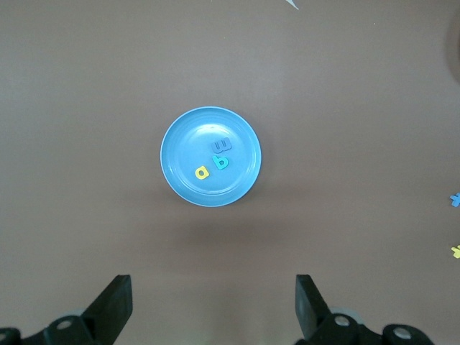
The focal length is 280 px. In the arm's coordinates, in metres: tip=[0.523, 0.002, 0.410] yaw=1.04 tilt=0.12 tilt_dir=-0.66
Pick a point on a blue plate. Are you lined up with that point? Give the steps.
Blue plate: pixel (211, 154)
Where the gripper would land: (230, 165)
Gap right in the image ≈ -0.037 m
Gap up in the image ≈ 0.021 m
Image right, in the arm's axes = (cos(yaw), sin(yaw)) = (cos(1.04), sin(1.04)) = (0.506, 0.862)
Image up, in the arm's axes = (-sin(yaw), cos(yaw)) = (-0.862, 0.506)
Move = gap right × image right + gap up × image up = -0.037 × (0.506, 0.862) + 0.021 × (-0.862, 0.506) = (-0.037, -0.021) m
Goal = tip + move = (0.523, 0.002) + (-0.037, -0.021) = (0.486, -0.019) m
Distance to move = √((-0.037)² + (-0.021)²) = 0.043 m
Lined up (within 0.02 m)? 0.043 ≥ 0.02, so no
